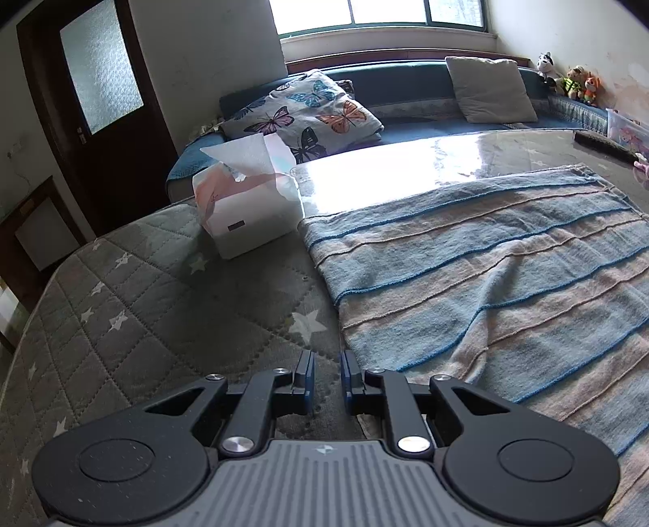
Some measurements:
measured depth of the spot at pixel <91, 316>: 25.3 cm.
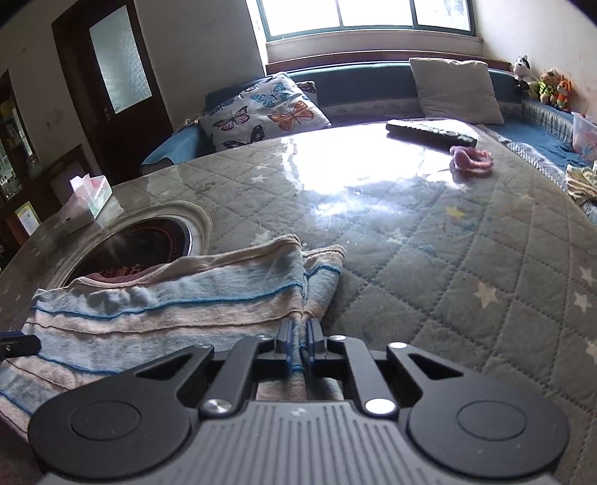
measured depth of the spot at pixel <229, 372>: 7.0 cm.
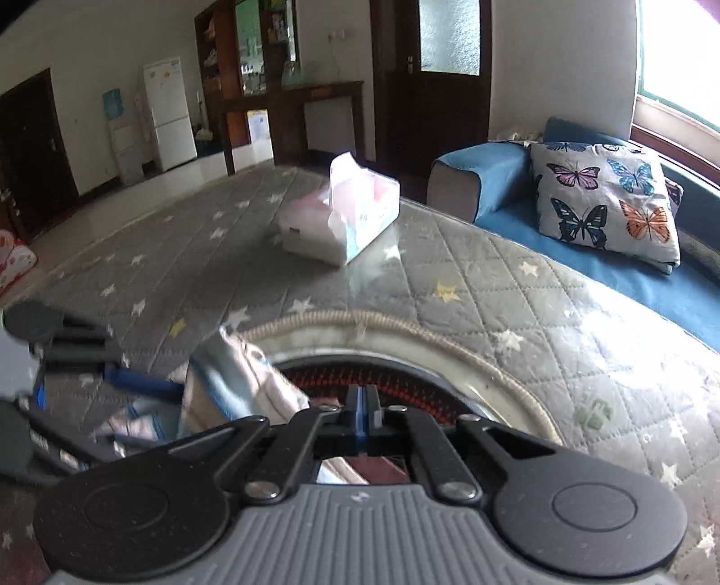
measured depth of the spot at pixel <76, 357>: 13.8 cm.
